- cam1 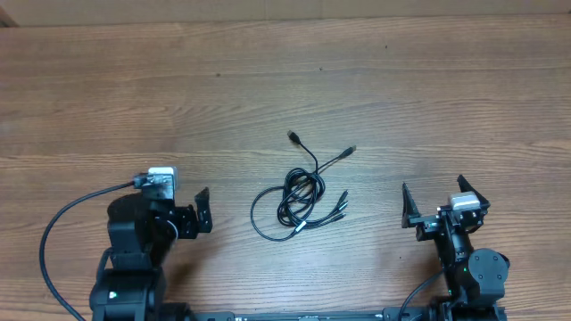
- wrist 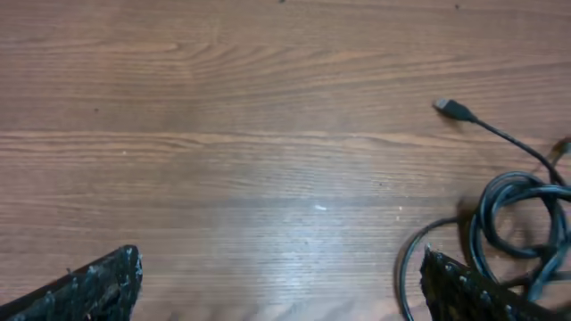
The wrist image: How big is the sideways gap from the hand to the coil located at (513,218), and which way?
right by 23.0 cm

